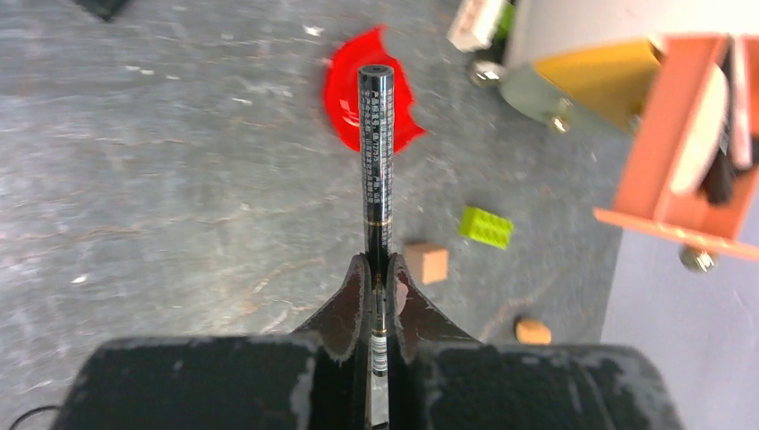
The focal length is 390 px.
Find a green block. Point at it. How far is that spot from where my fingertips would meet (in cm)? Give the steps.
Where the fingertips would meet: pixel (380, 264), depth ≈ 14.9 cm
Green block: pixel (483, 227), depth ≈ 41.1 cm
Ahead = object depth − fingertip depth = 41.1 − 14.9 = 26.2 cm
Right of the fingertips ≈ 10.6 cm
Down from the fingertips ≈ -0.6 cm
Total distance = √(ahead² + right² + down²) = √(26.2² + 10.6² + (-0.6)²) = 28.3 cm
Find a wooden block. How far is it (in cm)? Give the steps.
Pixel: (425, 255)
Edge pixels: (426, 244), (426, 283)
Size in the image = 283 − 244 = 39 px
Physical size ≈ 3.7 cm
Distance from the camera = focal length × physical size ÷ size in the image = 390 × 3.7 ÷ 39 = 37.0 cm
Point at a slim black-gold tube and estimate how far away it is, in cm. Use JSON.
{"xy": [375, 75], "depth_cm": 9.9}
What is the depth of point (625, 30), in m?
0.242
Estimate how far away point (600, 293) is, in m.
0.644
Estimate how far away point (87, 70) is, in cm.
21.8
